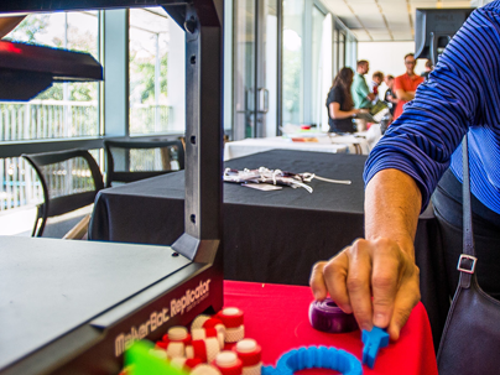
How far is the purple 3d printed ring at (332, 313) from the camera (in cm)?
58.8
